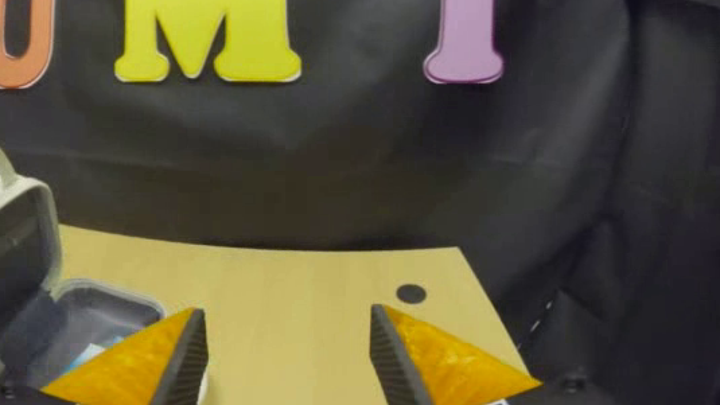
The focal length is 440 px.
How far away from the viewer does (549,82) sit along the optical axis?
2.720ft

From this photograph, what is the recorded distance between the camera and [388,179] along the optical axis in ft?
2.91

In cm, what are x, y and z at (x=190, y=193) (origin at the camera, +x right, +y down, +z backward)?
(-34.7, -1.9, -86.5)

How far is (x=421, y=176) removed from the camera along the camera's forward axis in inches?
35.00

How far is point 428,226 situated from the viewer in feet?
3.08

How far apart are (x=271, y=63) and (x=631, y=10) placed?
0.82m

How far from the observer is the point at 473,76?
0.79 metres

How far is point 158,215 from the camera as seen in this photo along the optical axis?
88.8 cm

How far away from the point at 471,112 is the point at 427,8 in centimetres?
24.1

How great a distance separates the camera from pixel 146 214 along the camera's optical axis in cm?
88.5

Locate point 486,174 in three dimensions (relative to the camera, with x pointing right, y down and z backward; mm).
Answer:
(266, -62, -899)

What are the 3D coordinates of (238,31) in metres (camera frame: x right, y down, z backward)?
(-0.214, -0.356, -0.734)

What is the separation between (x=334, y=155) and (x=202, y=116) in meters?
0.27

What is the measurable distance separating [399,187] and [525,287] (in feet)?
1.56

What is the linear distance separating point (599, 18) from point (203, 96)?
2.802 ft

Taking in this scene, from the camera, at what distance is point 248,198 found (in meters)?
0.88

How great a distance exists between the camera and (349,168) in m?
0.87

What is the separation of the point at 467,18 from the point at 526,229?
532 millimetres
